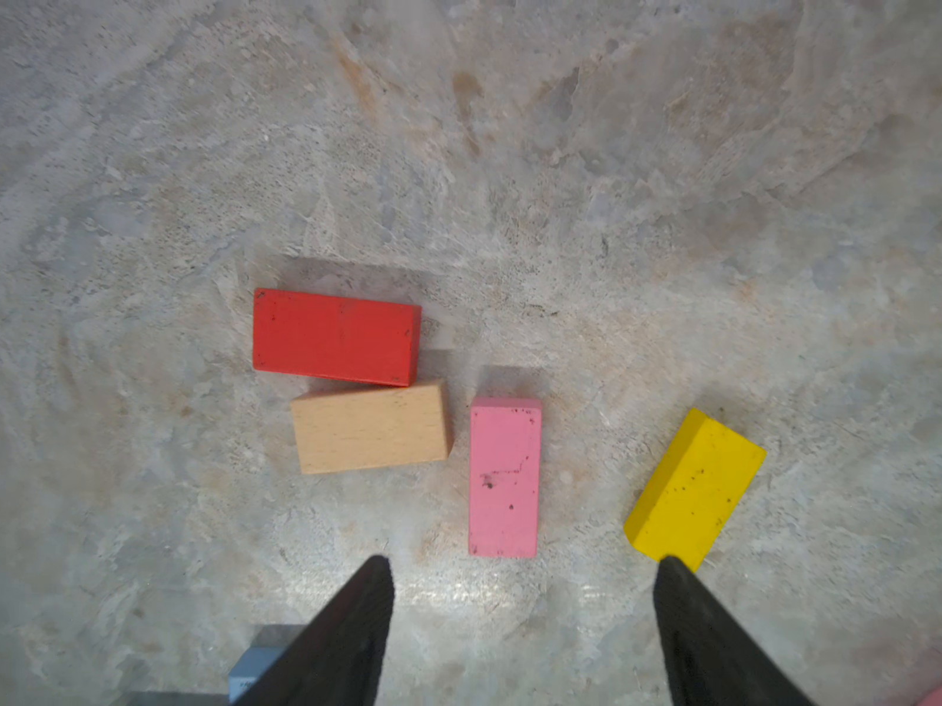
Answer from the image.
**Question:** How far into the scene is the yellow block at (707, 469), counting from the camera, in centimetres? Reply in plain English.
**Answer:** In this image, the depth of the yellow block at (707, 469) is roughly 16.4 centimetres.

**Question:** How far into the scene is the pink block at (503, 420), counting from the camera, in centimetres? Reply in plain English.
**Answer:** In this image, the depth of the pink block at (503, 420) is roughly 16.0 centimetres.

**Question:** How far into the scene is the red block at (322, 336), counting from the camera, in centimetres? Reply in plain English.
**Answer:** In this image, the depth of the red block at (322, 336) is roughly 15.4 centimetres.

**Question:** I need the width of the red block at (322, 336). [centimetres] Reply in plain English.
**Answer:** The real width of the red block at (322, 336) is roughly 2.9 centimetres.

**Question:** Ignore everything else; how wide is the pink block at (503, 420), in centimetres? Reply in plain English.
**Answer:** The physical width of the pink block at (503, 420) comes out to 2.8 centimetres.

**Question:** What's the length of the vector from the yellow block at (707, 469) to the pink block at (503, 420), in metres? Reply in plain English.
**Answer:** From the yellow block at (707, 469) to the pink block at (503, 420) it is 0.087 metres.

